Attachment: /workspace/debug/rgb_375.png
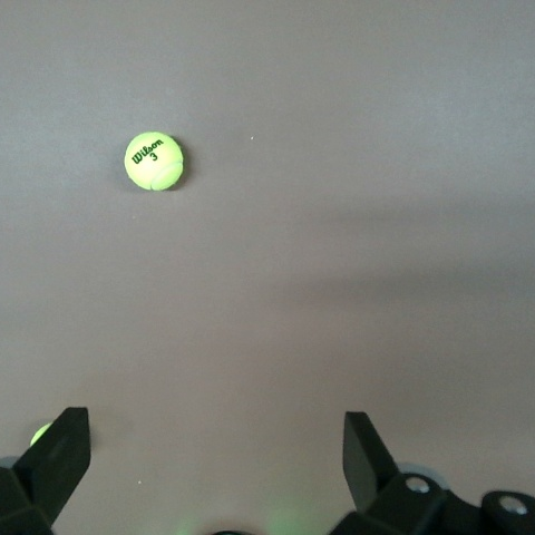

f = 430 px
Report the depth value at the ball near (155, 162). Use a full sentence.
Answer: The ball near (155, 162) appears at a camera distance of 495 mm.
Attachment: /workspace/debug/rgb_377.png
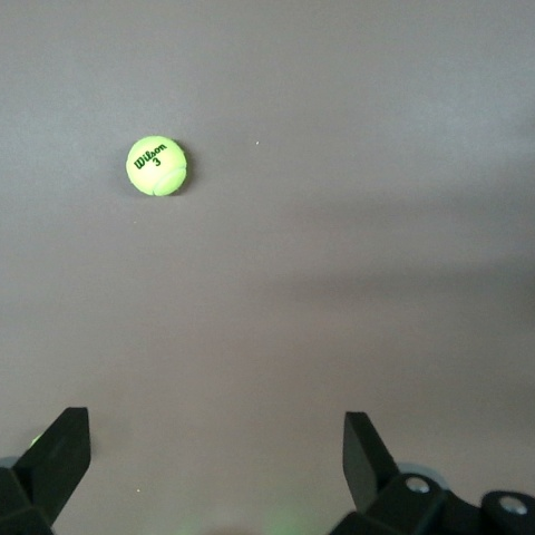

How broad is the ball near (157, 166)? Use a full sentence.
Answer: The breadth of the ball near (157, 166) is about 67 mm.
